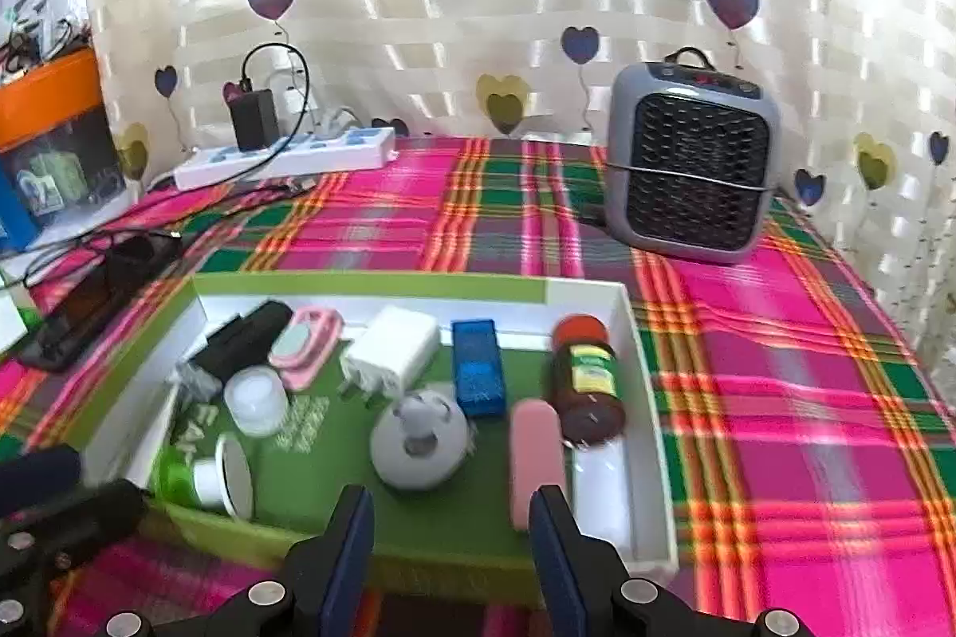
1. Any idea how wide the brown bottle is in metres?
0.026
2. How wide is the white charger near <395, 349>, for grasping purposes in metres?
0.046
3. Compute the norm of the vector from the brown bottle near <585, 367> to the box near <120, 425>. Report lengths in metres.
0.215
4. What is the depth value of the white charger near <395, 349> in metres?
0.217
